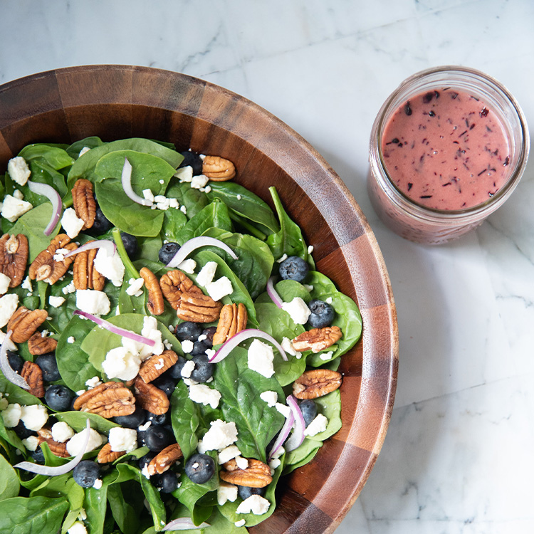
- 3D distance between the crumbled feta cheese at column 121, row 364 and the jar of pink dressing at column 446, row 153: 19.1 centimeters
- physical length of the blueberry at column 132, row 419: 1.5 centimeters
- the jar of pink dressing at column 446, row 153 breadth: 7.8 centimeters
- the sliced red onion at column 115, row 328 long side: 3.9 centimeters
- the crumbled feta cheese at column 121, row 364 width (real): 1.7 centimeters
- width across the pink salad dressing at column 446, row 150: 6.1 centimeters
